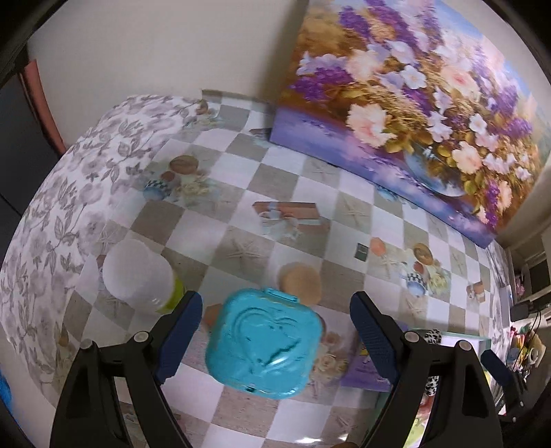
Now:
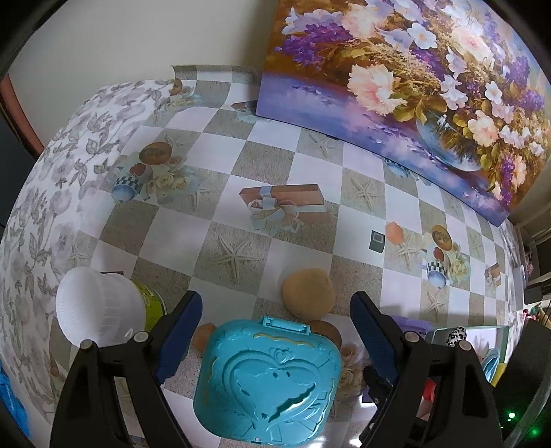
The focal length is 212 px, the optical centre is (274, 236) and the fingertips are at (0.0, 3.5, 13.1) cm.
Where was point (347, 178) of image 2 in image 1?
[341, 199]
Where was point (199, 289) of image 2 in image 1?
[214, 276]
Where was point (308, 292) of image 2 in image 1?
[301, 286]
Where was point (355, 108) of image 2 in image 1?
[352, 140]
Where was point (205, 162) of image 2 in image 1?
[225, 177]
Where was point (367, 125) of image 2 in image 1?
[361, 156]
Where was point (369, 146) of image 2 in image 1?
[363, 173]
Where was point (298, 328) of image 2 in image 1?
[291, 298]
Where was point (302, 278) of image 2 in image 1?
[297, 274]
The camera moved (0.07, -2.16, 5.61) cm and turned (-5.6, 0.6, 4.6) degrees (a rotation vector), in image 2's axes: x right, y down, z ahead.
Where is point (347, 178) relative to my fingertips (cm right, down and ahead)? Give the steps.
Same point in image 1: (341, 199)
Lens distortion: too large to triangulate
Depth ~ 25.7 cm
Right of the camera ~ 9.5 cm
Down from the camera ~ -7.6 cm
From the fingertips = (right, down, depth) - fingertips = (9.5, -7.6, 25.7) - (0.0, 3.5, 13.1) = (9.5, -11.1, 12.6) cm
Between the fingers? no
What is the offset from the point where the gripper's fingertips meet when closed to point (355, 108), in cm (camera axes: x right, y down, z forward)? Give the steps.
Same point in image 1: (352, 140)
Lens distortion: too large to triangulate
Depth ~ 23.7 cm
Right of the camera ~ 11.2 cm
Down from the camera ~ -17.8 cm
From the fingertips = (right, down, depth) - fingertips = (11.2, -17.8, 23.7) - (0.0, 3.5, 13.1) = (11.2, -21.3, 10.6) cm
Between the fingers? no
